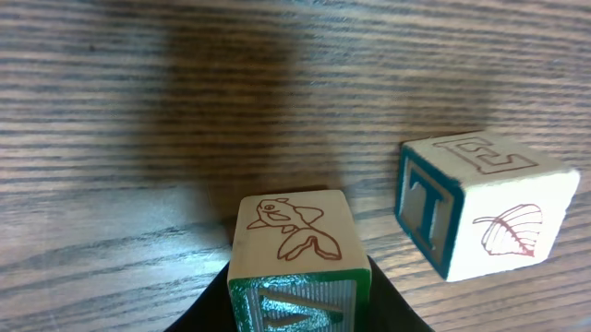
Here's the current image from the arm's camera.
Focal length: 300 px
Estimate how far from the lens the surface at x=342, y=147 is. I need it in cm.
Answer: 9 centimeters
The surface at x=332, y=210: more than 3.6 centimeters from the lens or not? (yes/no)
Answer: Yes
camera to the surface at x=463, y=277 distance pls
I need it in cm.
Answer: 8 centimeters
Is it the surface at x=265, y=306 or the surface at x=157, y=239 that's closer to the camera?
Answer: The surface at x=265, y=306
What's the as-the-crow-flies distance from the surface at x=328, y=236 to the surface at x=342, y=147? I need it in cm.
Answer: 3 centimeters
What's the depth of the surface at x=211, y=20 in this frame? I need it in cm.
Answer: 7 centimeters
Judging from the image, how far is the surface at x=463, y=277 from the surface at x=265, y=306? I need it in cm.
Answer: 5 centimeters
